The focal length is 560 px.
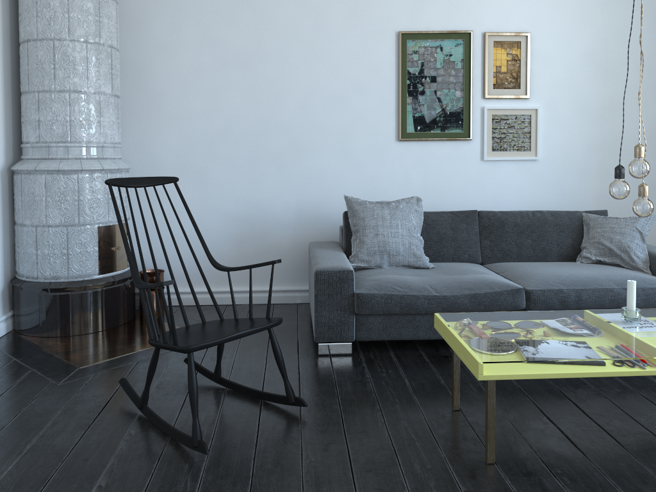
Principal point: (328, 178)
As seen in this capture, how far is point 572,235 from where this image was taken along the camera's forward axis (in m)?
3.91

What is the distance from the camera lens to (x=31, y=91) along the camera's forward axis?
11.5ft

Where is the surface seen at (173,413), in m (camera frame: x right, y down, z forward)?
(-0.66, 1.01, 2.42)

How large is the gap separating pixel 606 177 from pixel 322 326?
8.70ft

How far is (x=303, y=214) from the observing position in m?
4.22

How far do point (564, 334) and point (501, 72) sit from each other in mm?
7431

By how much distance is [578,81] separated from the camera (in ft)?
14.2

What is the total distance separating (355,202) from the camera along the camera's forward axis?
3717mm

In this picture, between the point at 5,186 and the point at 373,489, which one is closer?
the point at 373,489

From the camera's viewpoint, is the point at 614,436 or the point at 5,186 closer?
the point at 614,436

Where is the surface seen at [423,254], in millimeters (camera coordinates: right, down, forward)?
(600, 475, 3560)

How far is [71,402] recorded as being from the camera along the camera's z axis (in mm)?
2535

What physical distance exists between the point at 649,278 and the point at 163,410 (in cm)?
275

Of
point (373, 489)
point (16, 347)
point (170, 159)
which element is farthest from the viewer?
point (170, 159)

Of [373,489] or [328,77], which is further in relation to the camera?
[328,77]

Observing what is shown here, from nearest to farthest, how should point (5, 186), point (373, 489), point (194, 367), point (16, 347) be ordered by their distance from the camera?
point (373, 489) → point (194, 367) → point (16, 347) → point (5, 186)

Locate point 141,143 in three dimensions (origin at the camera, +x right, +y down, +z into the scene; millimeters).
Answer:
(-1365, -260, 4124)

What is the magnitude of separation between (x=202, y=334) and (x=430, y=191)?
240 centimetres

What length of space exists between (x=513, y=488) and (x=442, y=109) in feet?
9.35

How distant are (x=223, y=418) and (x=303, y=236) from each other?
1.96 meters

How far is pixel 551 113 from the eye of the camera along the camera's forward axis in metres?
4.31

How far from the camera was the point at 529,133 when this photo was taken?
169 inches

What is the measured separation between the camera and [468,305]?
122 inches
